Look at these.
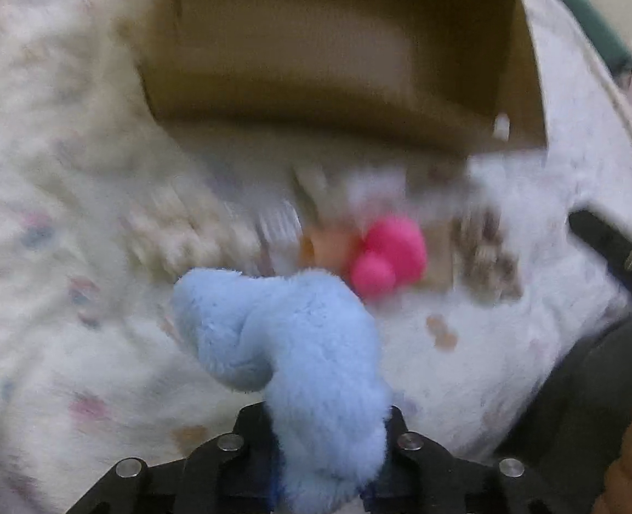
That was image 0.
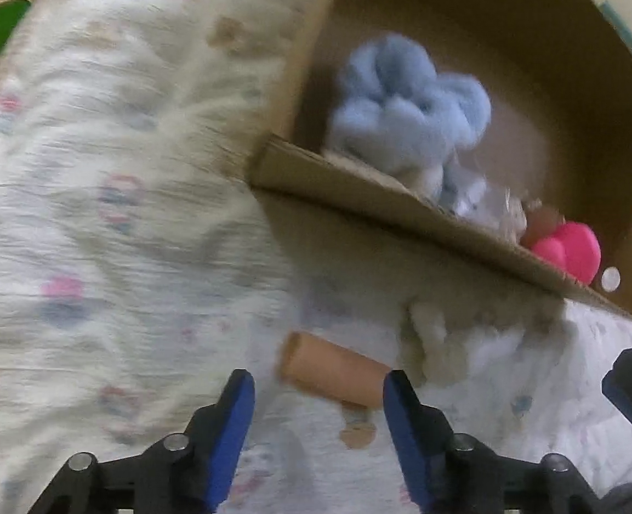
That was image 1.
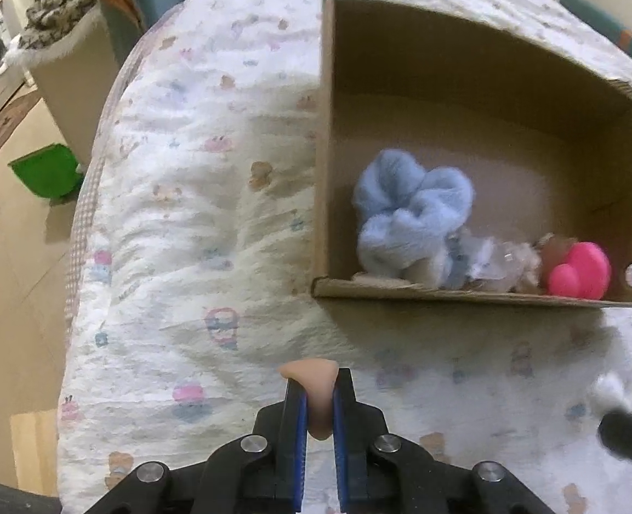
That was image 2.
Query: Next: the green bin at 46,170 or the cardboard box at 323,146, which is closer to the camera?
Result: cardboard box
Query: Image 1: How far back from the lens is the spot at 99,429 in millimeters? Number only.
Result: 112
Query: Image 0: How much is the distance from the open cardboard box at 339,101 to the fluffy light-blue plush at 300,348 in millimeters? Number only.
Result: 146
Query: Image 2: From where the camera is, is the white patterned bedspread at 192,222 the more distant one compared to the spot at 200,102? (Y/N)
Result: N
